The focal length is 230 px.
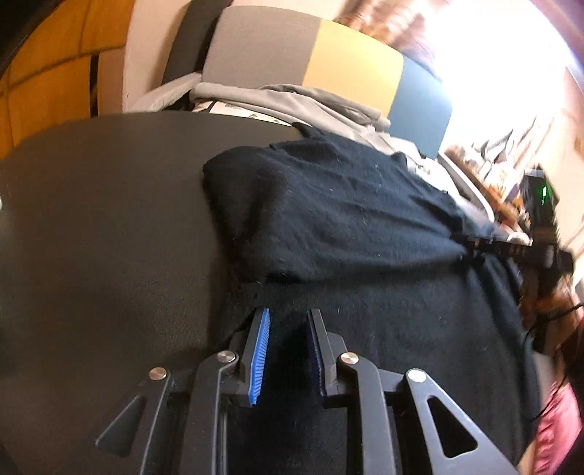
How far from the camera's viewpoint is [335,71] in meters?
0.624

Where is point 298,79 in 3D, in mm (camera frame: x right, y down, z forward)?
(37, -646, 643)

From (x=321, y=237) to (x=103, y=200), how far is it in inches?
7.51

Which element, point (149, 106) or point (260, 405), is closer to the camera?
point (260, 405)

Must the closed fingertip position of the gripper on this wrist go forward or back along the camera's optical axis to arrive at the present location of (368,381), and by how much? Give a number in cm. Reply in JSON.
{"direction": "back", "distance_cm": 6.7}

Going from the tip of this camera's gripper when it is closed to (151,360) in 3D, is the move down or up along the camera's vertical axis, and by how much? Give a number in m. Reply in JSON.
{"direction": "down", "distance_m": 0.021}

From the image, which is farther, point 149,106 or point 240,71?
point 240,71

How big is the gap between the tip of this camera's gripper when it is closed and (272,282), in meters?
0.021

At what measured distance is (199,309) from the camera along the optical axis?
0.120 m

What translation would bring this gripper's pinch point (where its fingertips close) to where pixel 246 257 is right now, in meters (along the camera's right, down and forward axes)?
(-0.024, -0.033, 0.002)

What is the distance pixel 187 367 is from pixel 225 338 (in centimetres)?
2.7

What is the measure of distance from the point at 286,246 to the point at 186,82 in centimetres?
70.9

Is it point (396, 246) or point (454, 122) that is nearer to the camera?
point (396, 246)

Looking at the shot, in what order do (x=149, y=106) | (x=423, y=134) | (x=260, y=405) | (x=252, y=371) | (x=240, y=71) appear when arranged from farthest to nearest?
(x=423, y=134)
(x=240, y=71)
(x=149, y=106)
(x=260, y=405)
(x=252, y=371)

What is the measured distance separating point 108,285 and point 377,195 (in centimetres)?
25.5

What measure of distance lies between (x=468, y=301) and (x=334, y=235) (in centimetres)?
17.0

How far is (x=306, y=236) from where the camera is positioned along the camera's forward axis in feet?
0.502

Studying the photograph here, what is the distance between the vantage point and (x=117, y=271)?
0.116 meters

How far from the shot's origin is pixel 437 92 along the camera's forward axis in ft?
2.201

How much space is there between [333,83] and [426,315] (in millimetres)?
860

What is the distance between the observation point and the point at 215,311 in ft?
0.402

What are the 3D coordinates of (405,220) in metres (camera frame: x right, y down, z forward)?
(0.123, -0.035, 0.211)

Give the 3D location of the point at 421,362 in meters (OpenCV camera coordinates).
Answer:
(0.096, 0.078, 0.128)

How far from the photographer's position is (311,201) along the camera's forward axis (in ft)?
0.569

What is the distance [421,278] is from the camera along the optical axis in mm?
176

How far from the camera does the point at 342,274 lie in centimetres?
15.2

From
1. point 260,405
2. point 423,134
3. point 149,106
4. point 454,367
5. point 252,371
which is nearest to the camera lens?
point 252,371
